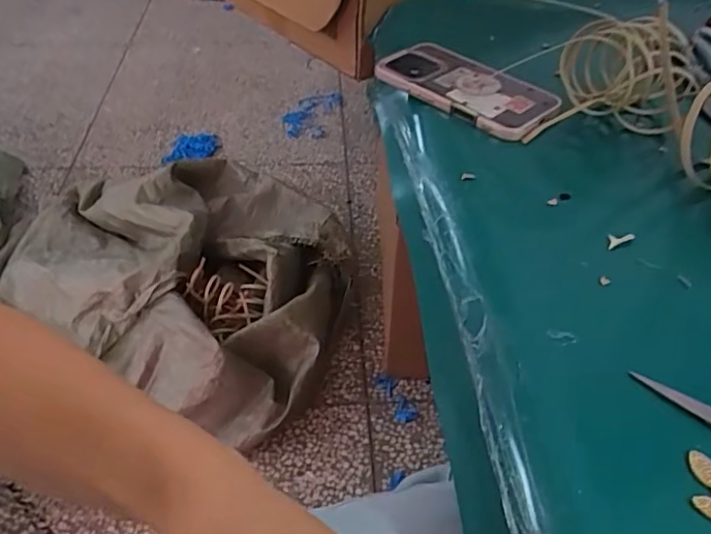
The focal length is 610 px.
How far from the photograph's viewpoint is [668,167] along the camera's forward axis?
1.611 feet

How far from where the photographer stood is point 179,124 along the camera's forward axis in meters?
1.886

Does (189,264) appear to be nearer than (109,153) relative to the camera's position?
Yes

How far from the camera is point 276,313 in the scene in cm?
117.3

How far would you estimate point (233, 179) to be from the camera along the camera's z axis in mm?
1448

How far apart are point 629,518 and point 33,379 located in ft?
0.890

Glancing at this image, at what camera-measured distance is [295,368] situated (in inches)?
45.97

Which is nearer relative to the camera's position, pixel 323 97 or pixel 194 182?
pixel 194 182

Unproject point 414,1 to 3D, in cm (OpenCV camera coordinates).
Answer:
(6.3, -28.0, 64.2)

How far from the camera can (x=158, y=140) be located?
182.9 centimetres

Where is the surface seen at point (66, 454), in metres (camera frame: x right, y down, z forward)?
(-0.122, 0.079, 0.256)

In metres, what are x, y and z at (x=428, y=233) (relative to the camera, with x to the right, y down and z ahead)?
(0.052, -0.024, 0.436)

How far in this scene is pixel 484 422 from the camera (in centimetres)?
32.3

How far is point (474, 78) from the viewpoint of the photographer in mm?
538

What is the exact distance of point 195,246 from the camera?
1.261 metres

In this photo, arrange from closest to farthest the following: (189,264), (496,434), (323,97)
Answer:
(496,434), (189,264), (323,97)

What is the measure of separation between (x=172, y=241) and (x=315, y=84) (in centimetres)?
108.2

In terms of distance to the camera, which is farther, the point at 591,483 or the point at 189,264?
the point at 189,264

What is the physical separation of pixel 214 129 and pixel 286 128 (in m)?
0.231

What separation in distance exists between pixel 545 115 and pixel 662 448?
295mm

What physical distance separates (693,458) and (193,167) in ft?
4.332

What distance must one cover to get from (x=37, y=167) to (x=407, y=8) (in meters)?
1.507

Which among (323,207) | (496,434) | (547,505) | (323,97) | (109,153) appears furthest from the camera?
(323,97)
